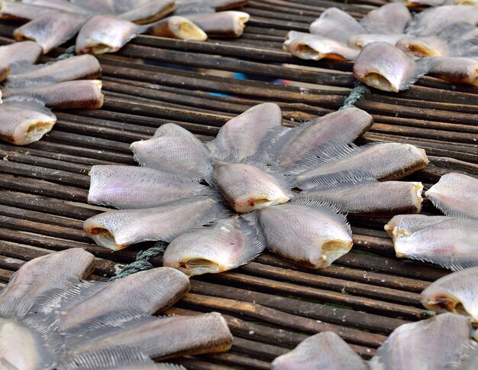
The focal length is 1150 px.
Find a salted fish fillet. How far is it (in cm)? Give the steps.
Position in the image: (152, 222)
Endpoints: (86, 233), (225, 209)
Span in the image = sqrt((225 - 86)^2 + (233 - 209)^2) = 141 px
True span: about 11.5 cm
Distance from the camera = focal length * true span / span in the image = 1150 * 11.5 / 141 = 93.8 cm
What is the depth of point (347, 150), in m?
0.996
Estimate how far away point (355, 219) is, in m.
0.942
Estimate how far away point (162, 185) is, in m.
0.985
